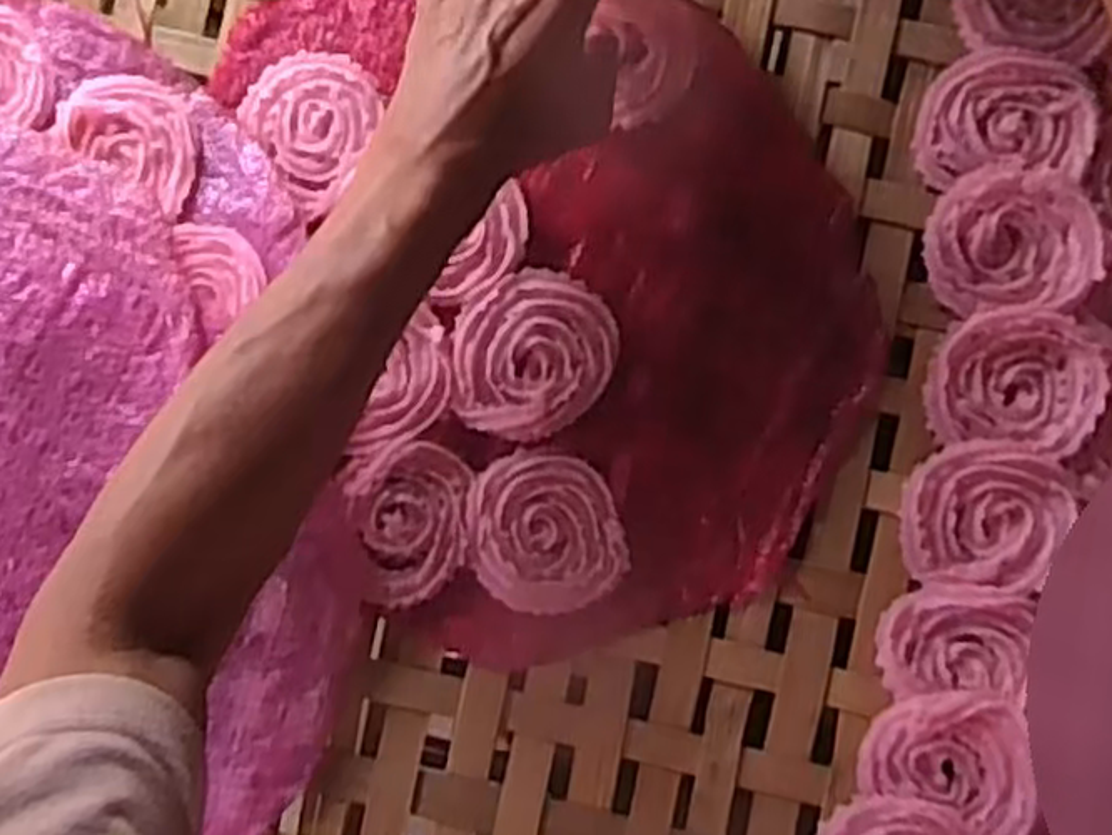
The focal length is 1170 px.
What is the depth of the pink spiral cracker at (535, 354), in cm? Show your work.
Opposite edges: (528, 267), (528, 442)
Actual span: about 8.0 cm
Span in the image = 442 - 267 = 175 px
Depth = focal length * actual span / span in the image = 1170 * 8.0 / 175 = 53.5 cm
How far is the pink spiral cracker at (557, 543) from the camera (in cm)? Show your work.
Opposite edges: (547, 452), (547, 616)
Actual span: about 7.4 cm
Span in the image = 616 - 452 = 164 px
Depth = focal length * actual span / span in the image = 1170 * 7.4 / 164 = 52.8 cm
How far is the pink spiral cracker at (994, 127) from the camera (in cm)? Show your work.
Opposite edges: (916, 124), (1100, 124)
Actual span: about 8.4 cm
Span in the image = 1100 - 916 = 184 px
Depth = focal length * actual span / span in the image = 1170 * 8.4 / 184 = 53.4 cm
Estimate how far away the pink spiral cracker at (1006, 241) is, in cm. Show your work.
Opposite edges: (923, 239), (1111, 239)
Actual span: about 8.6 cm
Span in the image = 1111 - 923 = 188 px
Depth = focal length * actual span / span in the image = 1170 * 8.6 / 188 = 53.5 cm
